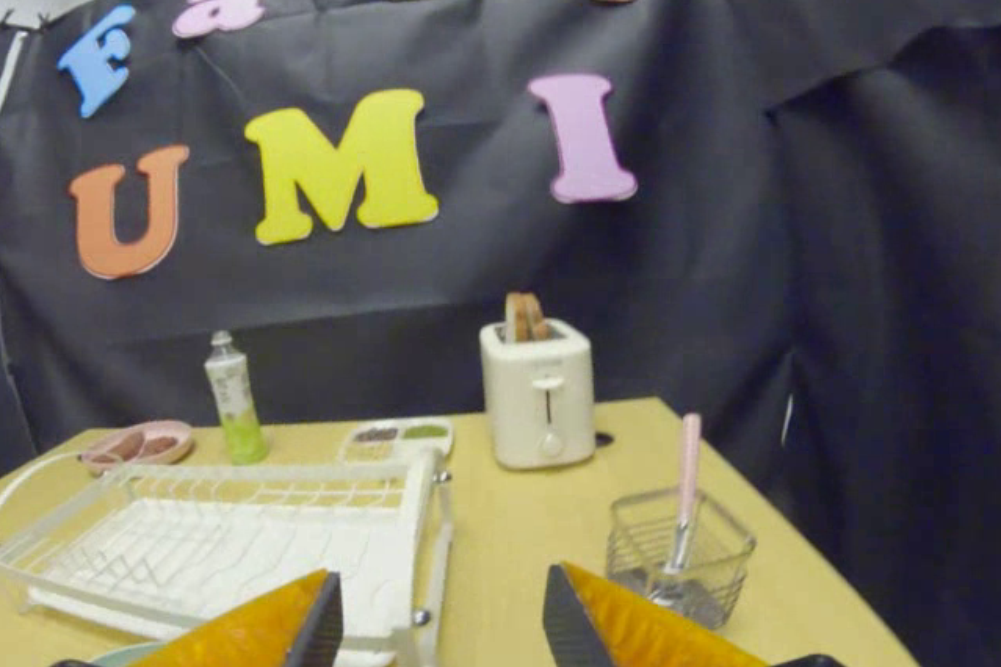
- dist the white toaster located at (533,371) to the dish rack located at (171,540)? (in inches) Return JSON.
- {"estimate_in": 18.3}
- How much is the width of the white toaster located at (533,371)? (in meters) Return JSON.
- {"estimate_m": 0.127}
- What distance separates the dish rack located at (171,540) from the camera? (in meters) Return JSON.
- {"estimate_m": 0.471}
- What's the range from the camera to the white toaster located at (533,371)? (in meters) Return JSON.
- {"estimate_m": 0.565}
